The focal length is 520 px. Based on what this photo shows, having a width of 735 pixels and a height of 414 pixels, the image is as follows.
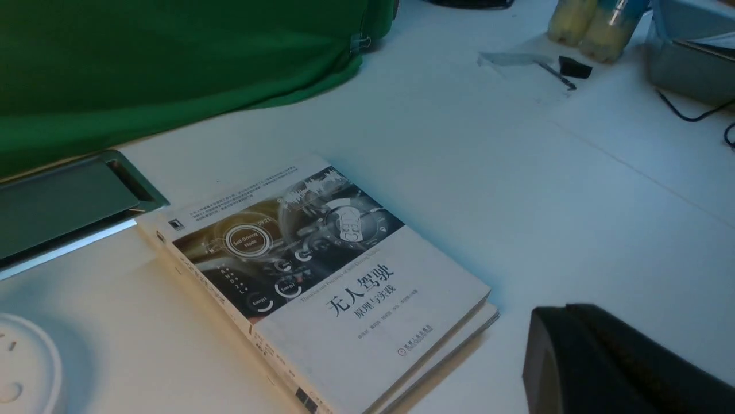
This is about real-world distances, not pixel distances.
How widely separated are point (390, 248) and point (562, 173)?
27.2 centimetres

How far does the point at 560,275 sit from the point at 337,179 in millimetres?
229

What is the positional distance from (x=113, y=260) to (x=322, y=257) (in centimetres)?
19.4

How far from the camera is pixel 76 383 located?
385 millimetres

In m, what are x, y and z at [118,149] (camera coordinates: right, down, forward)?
(-0.280, -0.071, 0.578)

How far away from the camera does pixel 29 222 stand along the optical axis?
48.6 cm

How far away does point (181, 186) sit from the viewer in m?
0.527

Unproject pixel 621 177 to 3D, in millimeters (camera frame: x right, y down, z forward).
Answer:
(298, -42, 619)

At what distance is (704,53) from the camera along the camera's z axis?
0.701 m

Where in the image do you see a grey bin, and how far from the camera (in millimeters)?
[689,62], 718 millimeters

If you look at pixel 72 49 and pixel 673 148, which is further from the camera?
pixel 673 148

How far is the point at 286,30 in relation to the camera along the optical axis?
0.606 m

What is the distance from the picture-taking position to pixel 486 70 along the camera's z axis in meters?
0.769

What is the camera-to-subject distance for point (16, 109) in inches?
20.18

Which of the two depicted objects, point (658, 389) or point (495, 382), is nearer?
point (658, 389)

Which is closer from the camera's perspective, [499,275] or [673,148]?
[499,275]

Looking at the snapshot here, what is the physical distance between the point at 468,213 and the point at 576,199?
0.136 meters

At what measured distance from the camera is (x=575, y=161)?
631 mm
